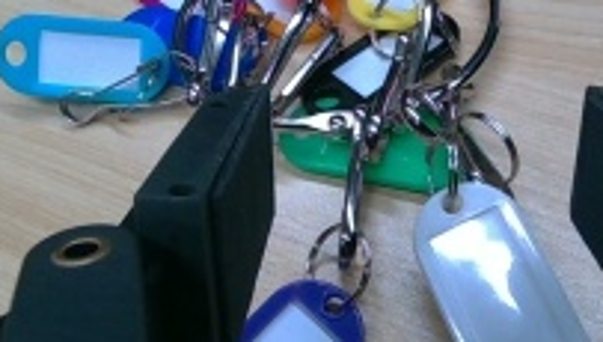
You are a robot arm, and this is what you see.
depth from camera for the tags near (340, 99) 0.16 m
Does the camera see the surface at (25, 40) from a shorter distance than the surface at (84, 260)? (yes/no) no
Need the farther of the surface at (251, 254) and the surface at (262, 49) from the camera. the surface at (262, 49)
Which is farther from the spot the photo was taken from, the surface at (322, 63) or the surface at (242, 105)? the surface at (322, 63)
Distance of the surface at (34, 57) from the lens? 0.18 m
